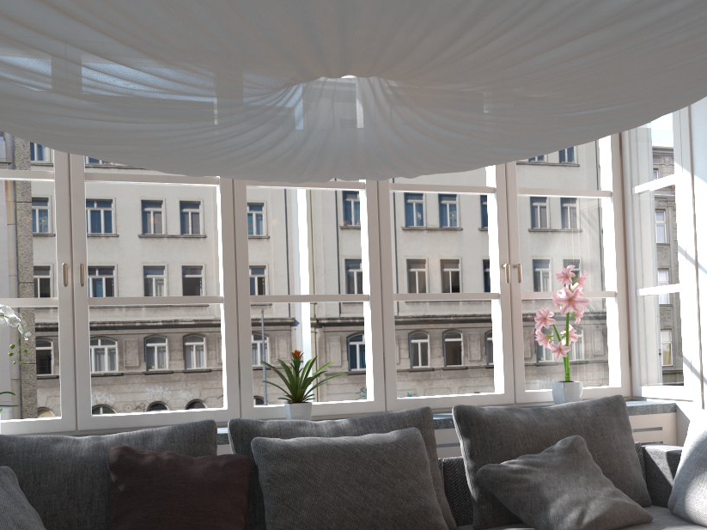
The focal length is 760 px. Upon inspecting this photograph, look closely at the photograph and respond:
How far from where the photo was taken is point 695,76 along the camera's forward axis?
1.05 meters

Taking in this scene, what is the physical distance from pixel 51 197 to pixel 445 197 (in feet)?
95.9

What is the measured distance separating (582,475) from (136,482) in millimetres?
1632

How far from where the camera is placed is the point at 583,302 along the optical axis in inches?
142

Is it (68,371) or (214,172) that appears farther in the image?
(68,371)

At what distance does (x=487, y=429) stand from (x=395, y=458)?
0.49 meters

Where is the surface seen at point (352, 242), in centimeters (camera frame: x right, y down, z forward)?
(-7, -156, 5470)

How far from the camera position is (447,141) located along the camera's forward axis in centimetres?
125

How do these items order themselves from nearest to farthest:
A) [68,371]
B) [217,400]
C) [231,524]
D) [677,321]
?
[231,524] → [68,371] → [677,321] → [217,400]

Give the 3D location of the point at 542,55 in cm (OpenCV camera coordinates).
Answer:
(22, -24, 91)

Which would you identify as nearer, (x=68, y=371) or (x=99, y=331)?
(x=68, y=371)

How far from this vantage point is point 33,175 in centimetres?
319

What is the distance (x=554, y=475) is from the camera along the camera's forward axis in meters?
2.80

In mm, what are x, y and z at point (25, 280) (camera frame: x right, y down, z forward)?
(-24107, 1147, 55683)

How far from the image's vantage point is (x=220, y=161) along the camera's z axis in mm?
1302

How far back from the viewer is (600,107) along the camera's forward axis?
1104 millimetres

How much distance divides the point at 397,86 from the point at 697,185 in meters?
2.89

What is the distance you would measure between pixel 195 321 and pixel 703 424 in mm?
55880

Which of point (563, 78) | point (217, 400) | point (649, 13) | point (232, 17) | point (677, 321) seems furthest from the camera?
point (217, 400)

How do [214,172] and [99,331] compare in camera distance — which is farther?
[99,331]

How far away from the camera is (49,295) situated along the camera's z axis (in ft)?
186

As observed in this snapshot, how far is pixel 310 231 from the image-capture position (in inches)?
2172

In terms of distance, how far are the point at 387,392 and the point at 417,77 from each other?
2.70 m
